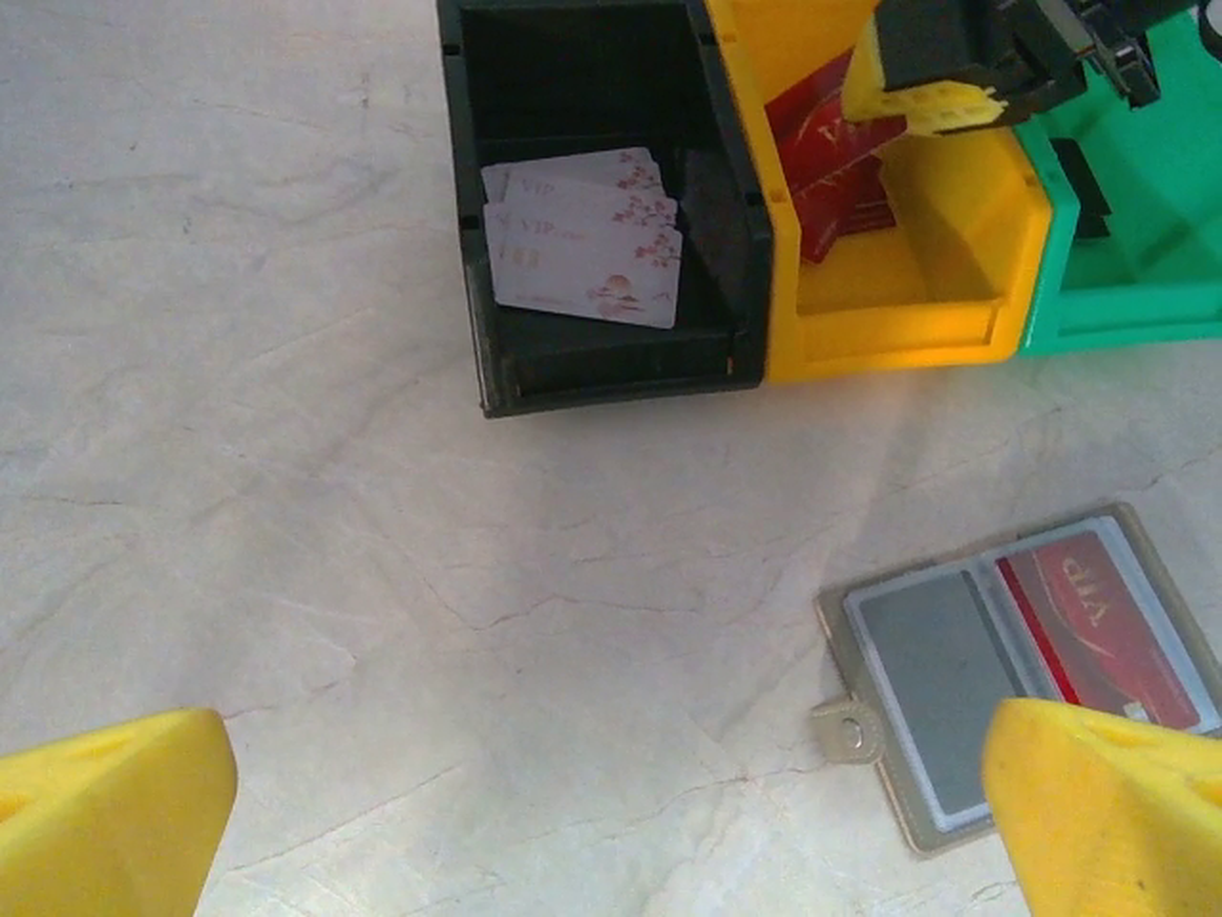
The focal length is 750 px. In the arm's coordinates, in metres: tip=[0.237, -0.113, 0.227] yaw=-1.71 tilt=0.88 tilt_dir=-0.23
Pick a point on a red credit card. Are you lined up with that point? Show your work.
Red credit card: at (1089, 625)
Where the gripper would land if lowered straight down: (541, 780)
Gap right in the picture ≈ 0.229 m
Gap up in the picture ≈ 0.058 m
Picture right, in the arm's axes = (cos(yaw), sin(yaw)) = (cos(-1.71), sin(-1.71)) = (-0.139, -0.990)
Picture up, in the arm's axes = (-sin(yaw), cos(yaw)) = (0.990, -0.139)
Move = gap right × picture right + gap up × picture up = 0.229 × (-0.139, -0.990) + 0.058 × (0.990, -0.139) = (0.026, -0.235) m
New position = tip + move = (0.237, -0.113) + (0.026, -0.235) = (0.263, -0.348) m
Distance to move = √(0.026² + (-0.235)²) = 0.236 m
Lined up (within 0.02 m)? 0.236 ≥ 0.02, so no
